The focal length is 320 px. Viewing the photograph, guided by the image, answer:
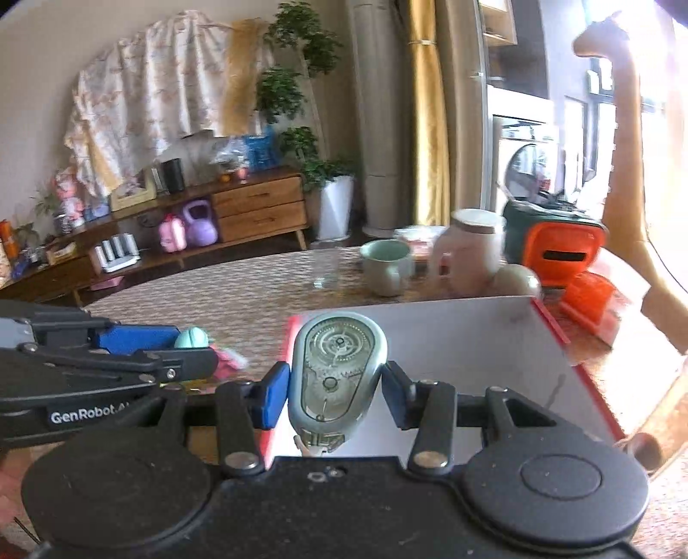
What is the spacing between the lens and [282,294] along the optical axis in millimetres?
579

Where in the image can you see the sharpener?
(194, 338)

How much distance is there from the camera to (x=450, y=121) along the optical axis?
144.4 cm

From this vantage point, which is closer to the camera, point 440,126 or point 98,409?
point 98,409

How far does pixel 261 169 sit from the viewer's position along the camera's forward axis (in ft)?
6.089

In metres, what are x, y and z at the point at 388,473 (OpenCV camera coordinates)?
(0.010, 0.034, 0.054)

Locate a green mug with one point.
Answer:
[385, 267]

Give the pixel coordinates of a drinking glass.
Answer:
(325,269)

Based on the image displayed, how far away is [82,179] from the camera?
4.576ft

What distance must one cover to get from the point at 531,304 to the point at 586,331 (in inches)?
7.82

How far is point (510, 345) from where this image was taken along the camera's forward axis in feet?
1.138

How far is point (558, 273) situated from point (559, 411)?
311 millimetres

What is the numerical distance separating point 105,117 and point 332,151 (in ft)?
4.743

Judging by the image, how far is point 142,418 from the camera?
70 millimetres

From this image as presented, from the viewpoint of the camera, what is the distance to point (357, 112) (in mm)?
1689

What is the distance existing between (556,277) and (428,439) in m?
0.541

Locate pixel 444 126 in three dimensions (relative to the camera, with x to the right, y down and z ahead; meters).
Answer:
(0.559, -0.880, 1.456)

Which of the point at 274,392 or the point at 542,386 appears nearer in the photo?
the point at 274,392

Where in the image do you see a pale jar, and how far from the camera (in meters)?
(471,250), 0.456 meters

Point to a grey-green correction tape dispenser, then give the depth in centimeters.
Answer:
(336, 370), 13.7 centimeters

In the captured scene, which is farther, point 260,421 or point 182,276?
point 182,276

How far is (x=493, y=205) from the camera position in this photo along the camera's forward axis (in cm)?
166.1
